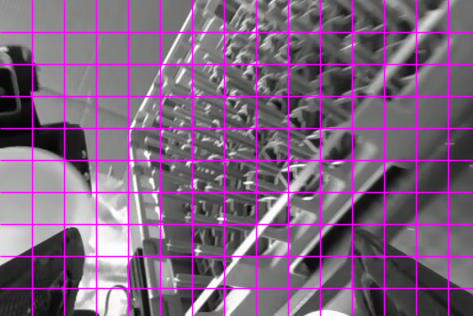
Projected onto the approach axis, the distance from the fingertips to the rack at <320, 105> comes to 0.202 metres.
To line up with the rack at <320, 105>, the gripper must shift right.
